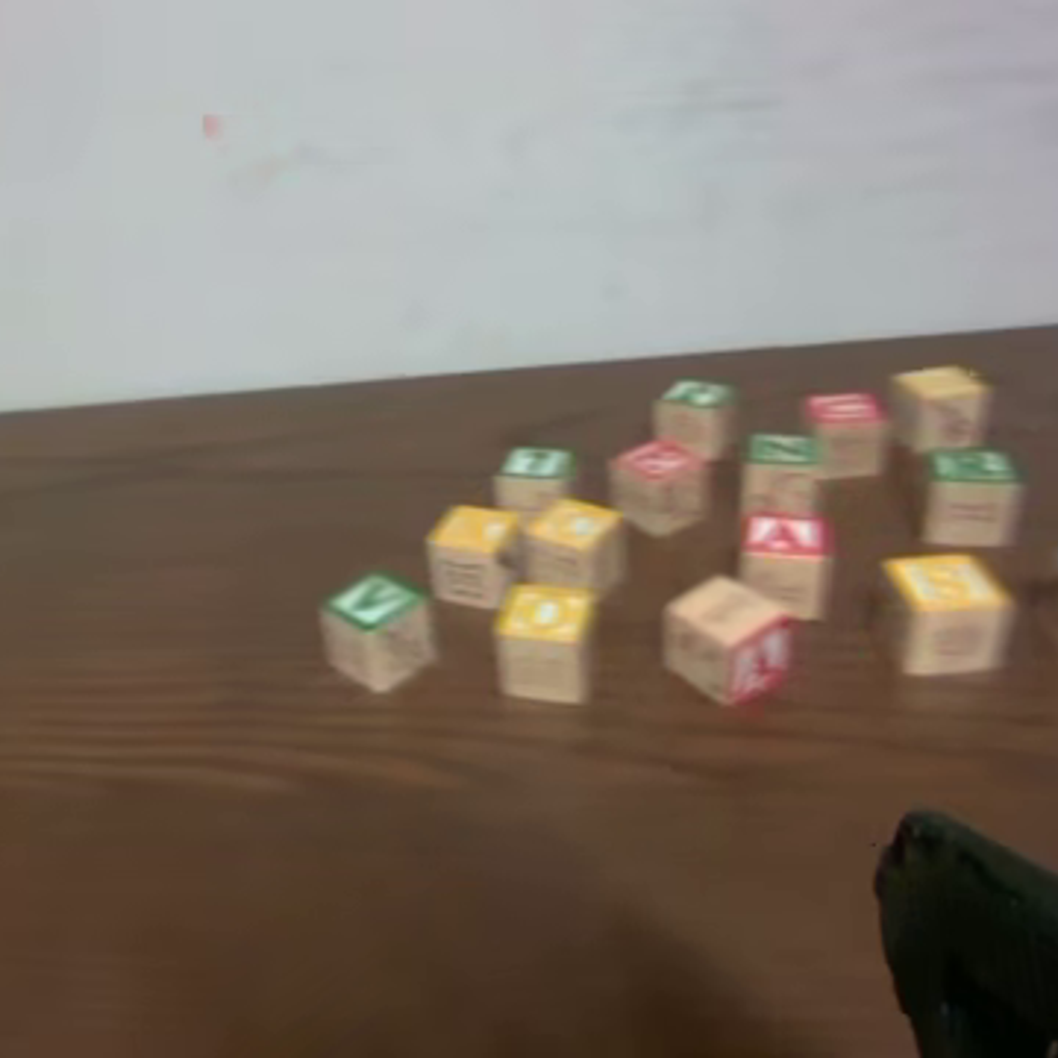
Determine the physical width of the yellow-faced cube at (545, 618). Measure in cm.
3.2 centimeters

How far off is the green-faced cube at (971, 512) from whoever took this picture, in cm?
38.5 centimeters

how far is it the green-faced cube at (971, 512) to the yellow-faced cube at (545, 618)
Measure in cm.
18.8 centimeters

